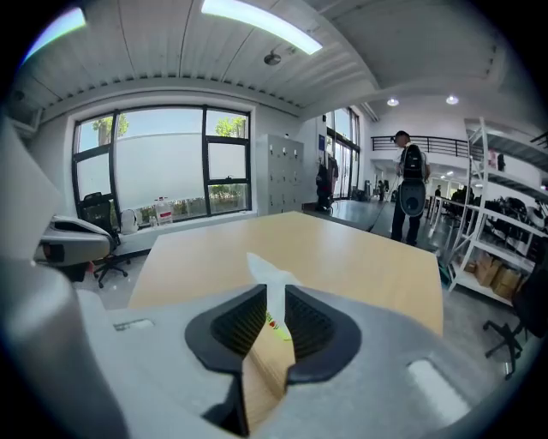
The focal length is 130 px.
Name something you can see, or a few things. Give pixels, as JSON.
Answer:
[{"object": "person", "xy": [411, 193]}, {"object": "white tissue", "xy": [266, 269]}]

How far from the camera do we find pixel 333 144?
3986mm

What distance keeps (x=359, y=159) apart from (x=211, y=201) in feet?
20.741

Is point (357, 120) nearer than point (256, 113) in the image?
No

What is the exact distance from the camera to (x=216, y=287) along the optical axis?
303 millimetres

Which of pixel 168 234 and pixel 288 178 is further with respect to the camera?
pixel 288 178

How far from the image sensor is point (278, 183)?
229.3 cm

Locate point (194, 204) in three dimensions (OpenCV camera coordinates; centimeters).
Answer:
(-154.4, -34.1, 224.1)

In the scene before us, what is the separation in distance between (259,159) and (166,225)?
203.5 cm

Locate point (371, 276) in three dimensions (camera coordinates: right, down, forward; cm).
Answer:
(29.3, 16.6, 32.9)

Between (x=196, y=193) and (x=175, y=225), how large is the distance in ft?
2.267

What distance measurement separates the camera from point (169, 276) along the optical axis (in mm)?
315

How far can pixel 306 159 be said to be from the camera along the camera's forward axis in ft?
10.298

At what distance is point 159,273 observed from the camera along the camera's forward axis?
0.321m

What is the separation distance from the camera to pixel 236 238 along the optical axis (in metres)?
0.592

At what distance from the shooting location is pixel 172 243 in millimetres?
515

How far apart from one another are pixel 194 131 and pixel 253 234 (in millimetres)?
2485

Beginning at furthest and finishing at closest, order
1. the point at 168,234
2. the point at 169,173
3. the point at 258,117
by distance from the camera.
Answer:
the point at 258,117, the point at 169,173, the point at 168,234
